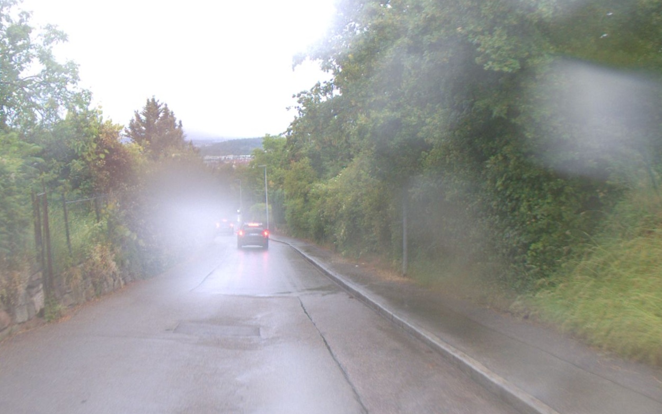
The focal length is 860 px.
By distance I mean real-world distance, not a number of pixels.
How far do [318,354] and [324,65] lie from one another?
11741mm

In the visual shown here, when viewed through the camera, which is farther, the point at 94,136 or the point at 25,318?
the point at 94,136

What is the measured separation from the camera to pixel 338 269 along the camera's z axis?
25.1 meters

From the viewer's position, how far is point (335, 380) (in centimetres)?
829

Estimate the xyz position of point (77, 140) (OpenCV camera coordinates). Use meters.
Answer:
(-6.06, -1.51, 20.29)

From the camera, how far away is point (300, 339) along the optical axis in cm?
1126

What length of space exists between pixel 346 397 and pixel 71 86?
601 inches

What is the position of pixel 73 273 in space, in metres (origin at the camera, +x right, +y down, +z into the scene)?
(-4.57, 1.13, 15.01)

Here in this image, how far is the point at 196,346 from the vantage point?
10206 mm

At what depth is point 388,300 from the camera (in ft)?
50.3

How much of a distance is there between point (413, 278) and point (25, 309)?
404 inches

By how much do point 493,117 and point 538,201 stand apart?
1.50 metres

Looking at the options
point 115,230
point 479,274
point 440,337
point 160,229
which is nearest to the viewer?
point 440,337

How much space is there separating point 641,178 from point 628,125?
108cm

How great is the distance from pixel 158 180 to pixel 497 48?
48.3 feet

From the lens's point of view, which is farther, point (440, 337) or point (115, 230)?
point (115, 230)

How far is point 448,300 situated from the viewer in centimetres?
1471

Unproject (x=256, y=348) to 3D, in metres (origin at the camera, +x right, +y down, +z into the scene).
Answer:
(-0.90, 1.62, 10.18)

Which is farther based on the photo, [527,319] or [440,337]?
[527,319]

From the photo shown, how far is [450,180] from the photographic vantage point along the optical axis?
54.4 ft

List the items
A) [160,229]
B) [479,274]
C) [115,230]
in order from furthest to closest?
1. [160,229]
2. [115,230]
3. [479,274]

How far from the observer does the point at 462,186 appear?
16210 mm

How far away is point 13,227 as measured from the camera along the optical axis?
38.0ft
